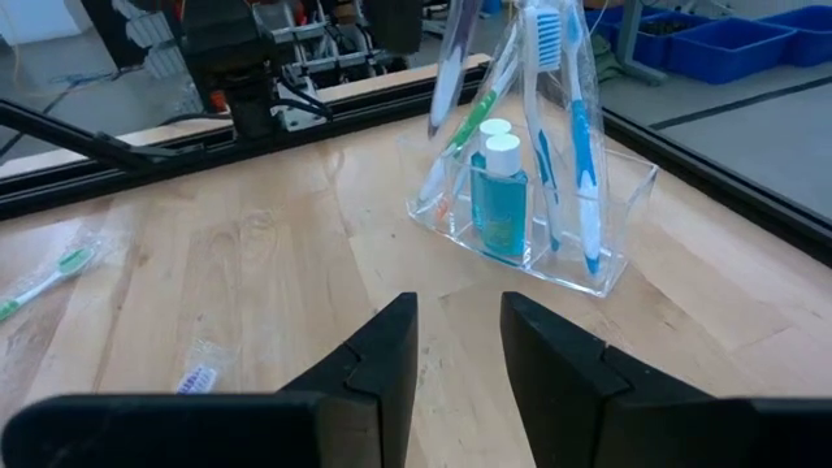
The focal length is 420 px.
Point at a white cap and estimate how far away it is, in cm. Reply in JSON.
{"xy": [503, 163], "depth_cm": 27.3}
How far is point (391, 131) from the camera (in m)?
0.528
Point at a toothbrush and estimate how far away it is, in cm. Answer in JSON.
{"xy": [76, 259], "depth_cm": 38.3}
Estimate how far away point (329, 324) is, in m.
0.298
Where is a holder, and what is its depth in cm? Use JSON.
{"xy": [559, 267], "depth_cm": 30.8}
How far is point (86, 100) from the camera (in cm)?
310.8
